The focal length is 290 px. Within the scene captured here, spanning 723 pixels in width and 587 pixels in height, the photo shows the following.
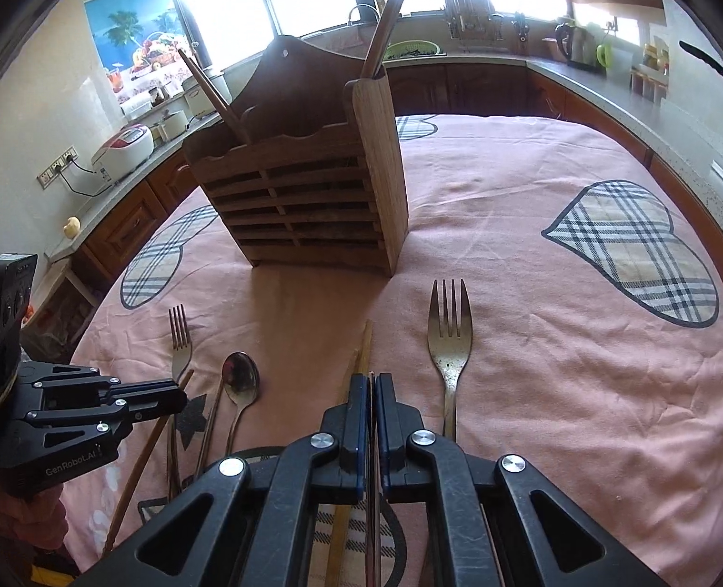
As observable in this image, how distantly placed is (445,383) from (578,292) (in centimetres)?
10.8

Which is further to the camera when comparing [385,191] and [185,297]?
[185,297]

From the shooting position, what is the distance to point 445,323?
16.1 centimetres

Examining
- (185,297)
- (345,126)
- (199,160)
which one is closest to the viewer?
(345,126)

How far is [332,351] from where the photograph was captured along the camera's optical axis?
16.8 centimetres

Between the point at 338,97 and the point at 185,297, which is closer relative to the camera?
the point at 338,97

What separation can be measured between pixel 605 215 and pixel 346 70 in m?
0.235

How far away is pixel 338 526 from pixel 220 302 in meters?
0.186

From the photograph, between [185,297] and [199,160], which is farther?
[185,297]

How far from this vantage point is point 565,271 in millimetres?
163

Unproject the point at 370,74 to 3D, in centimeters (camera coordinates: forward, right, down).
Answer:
(13.2, 0.5, -12.5)

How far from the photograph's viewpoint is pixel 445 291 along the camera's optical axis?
6.92 inches

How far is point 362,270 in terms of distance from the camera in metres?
0.205

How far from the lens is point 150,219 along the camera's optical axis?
815mm

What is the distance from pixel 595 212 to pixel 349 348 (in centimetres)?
23.6

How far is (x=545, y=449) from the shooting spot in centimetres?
10.1

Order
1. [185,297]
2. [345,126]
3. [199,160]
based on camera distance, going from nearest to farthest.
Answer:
[345,126], [199,160], [185,297]

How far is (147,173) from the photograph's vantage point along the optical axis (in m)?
0.762

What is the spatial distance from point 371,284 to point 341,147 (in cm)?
9.3

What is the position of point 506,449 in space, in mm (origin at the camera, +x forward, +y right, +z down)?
(108, 66, 71)

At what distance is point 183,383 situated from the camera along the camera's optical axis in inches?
6.90

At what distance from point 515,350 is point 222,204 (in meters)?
0.216

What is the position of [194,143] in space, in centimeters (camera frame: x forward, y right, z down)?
(16.1, -11.7, -10.7)
